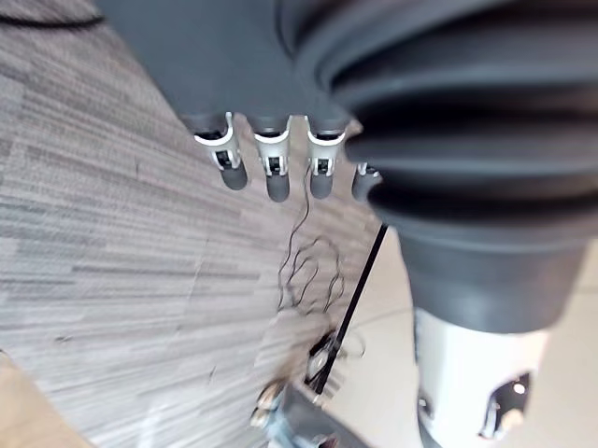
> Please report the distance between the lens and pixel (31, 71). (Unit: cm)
47.4 cm.
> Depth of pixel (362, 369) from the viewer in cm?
167.0 cm.
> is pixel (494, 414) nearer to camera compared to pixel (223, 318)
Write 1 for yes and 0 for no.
1
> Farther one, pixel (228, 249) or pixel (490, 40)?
Pixel (228, 249).
